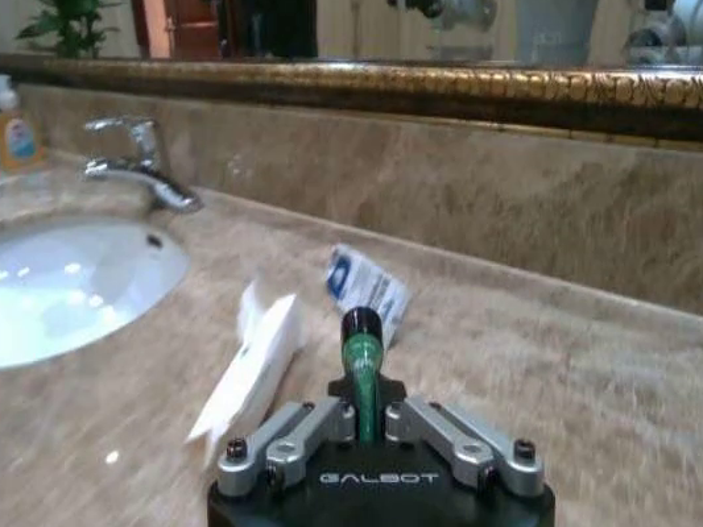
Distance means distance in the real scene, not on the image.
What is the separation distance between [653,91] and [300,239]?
42.1 cm

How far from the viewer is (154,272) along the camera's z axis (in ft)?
1.84

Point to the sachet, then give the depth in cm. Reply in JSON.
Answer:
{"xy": [363, 285], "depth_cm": 44.9}

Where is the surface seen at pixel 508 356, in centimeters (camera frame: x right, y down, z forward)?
(14.2, 6.3, 39.3)

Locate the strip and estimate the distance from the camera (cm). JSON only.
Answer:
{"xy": [248, 369], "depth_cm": 35.0}

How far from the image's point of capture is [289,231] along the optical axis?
63.4 centimetres

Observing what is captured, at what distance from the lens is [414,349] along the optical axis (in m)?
0.41

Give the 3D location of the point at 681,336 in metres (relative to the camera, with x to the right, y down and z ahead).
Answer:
(0.297, 0.049, 0.392)

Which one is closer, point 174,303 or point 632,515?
point 632,515

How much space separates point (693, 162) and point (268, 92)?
1.536ft

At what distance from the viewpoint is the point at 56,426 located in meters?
0.36

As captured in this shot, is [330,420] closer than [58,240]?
Yes

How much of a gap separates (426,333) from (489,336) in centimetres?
6.0

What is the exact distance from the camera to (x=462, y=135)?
0.48 meters

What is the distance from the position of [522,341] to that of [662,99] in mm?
199

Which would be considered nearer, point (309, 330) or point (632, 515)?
point (632, 515)

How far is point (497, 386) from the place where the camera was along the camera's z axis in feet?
1.20

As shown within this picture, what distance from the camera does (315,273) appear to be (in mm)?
538

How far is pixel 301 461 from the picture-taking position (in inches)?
5.27
